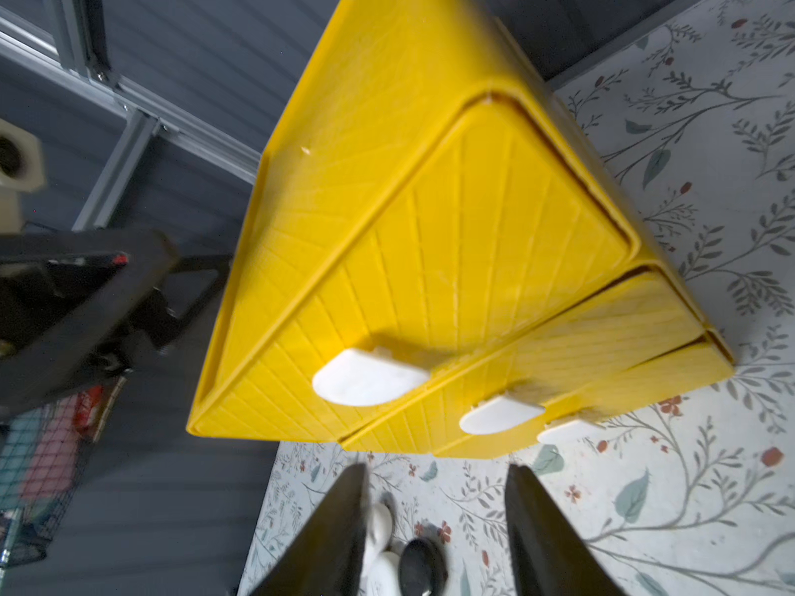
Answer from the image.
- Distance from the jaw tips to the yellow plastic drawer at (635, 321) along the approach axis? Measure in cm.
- 4.7 cm
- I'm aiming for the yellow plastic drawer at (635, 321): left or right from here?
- Right
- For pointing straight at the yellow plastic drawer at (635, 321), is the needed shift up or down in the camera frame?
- Up
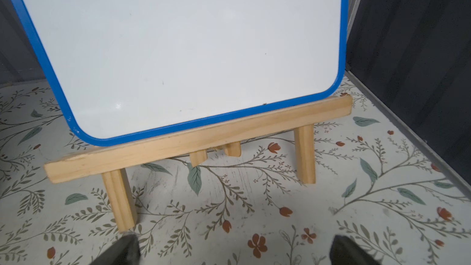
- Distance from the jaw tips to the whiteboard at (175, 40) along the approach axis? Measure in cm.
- 7.8 cm
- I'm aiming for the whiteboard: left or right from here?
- Left
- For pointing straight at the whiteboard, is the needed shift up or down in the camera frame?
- Up
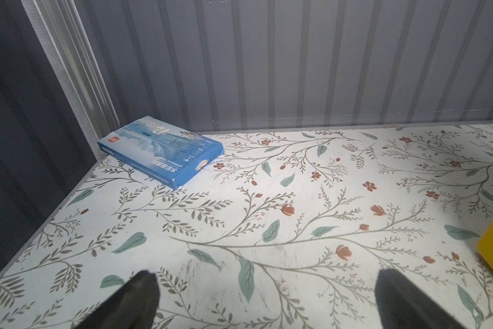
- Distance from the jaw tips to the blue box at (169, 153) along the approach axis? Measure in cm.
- 24.6 cm
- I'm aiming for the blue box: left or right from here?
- Left
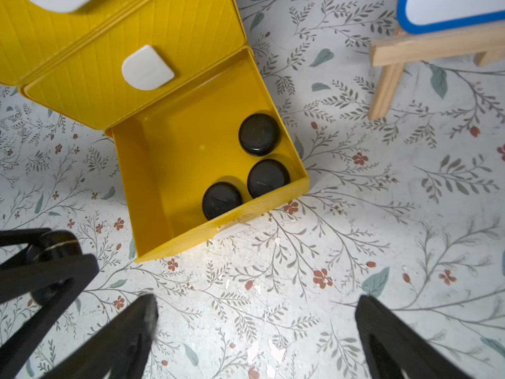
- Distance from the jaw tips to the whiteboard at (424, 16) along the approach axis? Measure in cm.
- 13.2 cm
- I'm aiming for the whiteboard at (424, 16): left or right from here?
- Right
